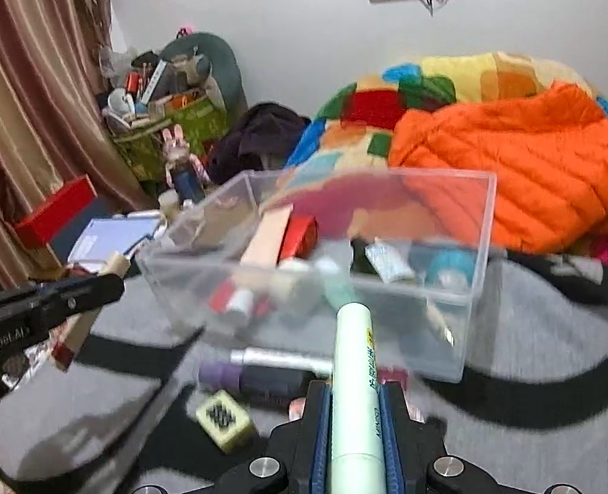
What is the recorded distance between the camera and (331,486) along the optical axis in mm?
75

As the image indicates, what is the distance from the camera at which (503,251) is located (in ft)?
0.96

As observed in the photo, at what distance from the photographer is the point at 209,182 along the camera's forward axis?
137.5 centimetres

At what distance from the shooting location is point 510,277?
26.4cm

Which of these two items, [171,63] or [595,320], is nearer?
[595,320]

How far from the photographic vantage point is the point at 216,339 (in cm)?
29.9

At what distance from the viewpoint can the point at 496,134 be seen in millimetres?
549

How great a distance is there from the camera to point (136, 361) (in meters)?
0.30

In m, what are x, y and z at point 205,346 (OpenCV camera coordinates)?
(-0.081, 0.078, 0.294)

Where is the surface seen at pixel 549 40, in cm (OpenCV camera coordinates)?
(100.6, -95.3, 122.5)

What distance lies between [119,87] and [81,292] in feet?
7.15

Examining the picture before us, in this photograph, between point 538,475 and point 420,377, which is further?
point 420,377

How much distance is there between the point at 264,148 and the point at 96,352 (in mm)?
826

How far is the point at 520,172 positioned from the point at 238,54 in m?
1.76

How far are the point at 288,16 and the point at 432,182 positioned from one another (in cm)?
171.2

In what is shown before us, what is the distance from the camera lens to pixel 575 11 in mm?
1079

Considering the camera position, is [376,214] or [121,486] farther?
[376,214]

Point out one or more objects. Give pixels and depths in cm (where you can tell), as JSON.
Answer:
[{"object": "clear box", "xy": [398, 328]}, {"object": "pale green tube", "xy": [357, 415], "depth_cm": 9.3}, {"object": "grey-and-black blanket", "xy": [542, 446], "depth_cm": 15.6}, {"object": "silver pen", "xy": [283, 358], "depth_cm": 24.2}, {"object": "purple-and-black tube", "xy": [258, 378], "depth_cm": 22.2}, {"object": "small square brush", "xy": [224, 418], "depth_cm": 20.7}]
